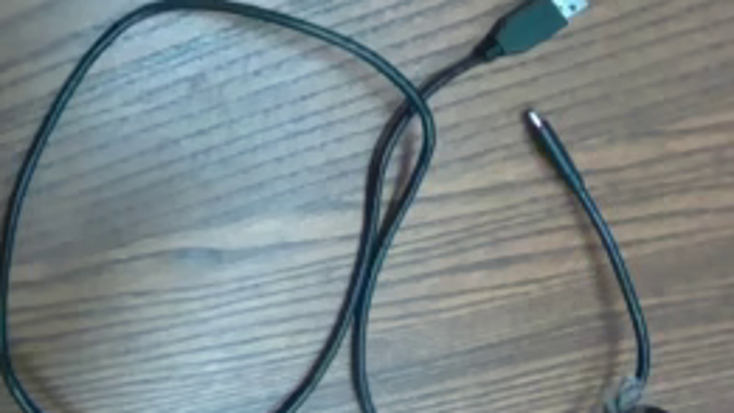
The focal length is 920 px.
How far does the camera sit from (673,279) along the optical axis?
425 millimetres

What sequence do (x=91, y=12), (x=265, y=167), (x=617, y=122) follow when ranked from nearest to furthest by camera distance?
(x=91, y=12), (x=265, y=167), (x=617, y=122)

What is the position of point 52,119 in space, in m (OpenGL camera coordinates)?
(-0.121, 0.033, -0.337)

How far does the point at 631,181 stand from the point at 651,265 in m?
0.037

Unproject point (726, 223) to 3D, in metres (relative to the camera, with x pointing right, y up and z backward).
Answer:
(0.149, -0.005, -0.429)

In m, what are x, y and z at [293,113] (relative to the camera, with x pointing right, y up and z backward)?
(-0.030, 0.037, -0.367)

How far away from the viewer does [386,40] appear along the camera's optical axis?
374mm

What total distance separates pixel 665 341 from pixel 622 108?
102 mm

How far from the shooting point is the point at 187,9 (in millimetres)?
349

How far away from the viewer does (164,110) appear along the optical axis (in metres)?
0.351

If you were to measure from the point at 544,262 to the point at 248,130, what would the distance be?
0.448 ft

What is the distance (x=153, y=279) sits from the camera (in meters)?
0.359

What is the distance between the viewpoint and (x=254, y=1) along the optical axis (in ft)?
1.169

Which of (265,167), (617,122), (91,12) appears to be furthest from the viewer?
(617,122)

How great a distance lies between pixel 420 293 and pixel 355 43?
10.6 centimetres

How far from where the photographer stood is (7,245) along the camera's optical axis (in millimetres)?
336

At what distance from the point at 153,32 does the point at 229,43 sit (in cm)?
3.0

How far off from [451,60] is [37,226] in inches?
7.05

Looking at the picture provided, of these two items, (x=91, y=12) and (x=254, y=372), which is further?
(x=254, y=372)

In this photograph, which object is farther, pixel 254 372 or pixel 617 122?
pixel 617 122

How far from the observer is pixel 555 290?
1.345ft

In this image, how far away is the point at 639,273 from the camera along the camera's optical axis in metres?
0.421

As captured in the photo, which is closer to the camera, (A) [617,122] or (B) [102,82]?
(B) [102,82]
